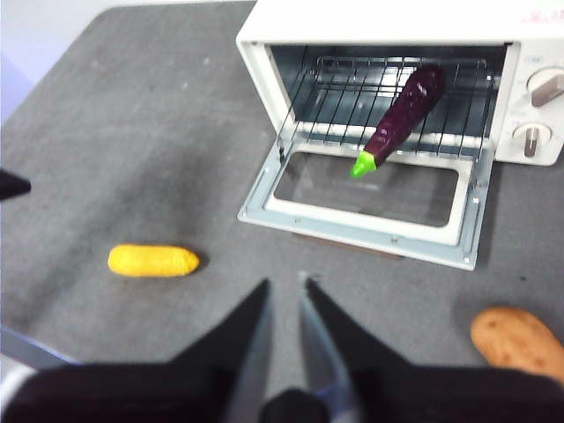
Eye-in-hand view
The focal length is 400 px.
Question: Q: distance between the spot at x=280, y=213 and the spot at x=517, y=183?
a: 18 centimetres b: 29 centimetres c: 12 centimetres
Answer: b

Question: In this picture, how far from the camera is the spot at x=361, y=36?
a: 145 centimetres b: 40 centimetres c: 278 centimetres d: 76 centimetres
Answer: b

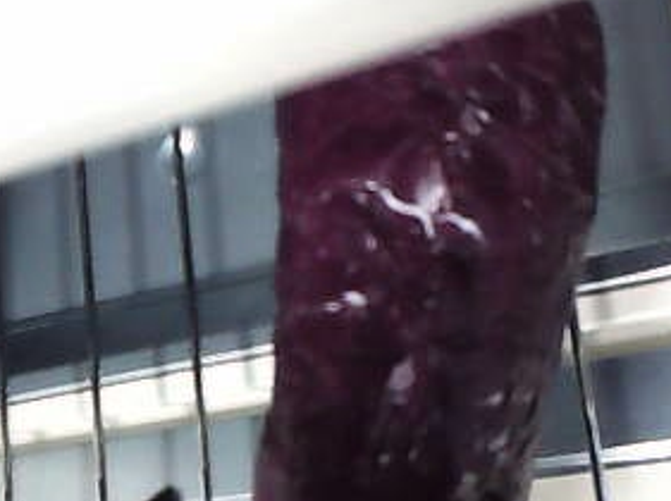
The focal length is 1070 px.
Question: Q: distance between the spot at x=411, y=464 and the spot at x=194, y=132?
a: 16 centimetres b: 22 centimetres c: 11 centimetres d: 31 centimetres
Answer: a

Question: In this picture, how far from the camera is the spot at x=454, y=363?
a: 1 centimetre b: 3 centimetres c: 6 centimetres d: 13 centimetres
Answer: d

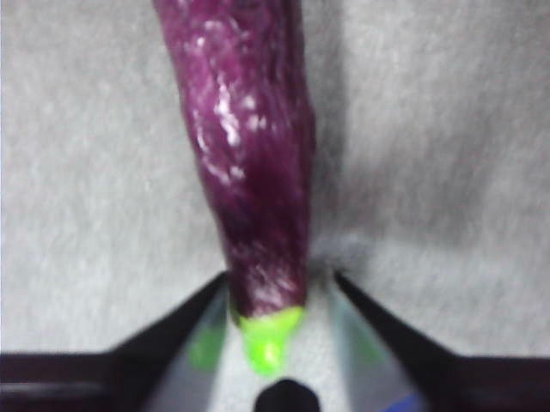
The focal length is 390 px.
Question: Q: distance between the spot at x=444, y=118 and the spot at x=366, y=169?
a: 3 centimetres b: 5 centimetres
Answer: a

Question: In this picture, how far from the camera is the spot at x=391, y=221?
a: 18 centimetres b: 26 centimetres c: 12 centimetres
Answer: c

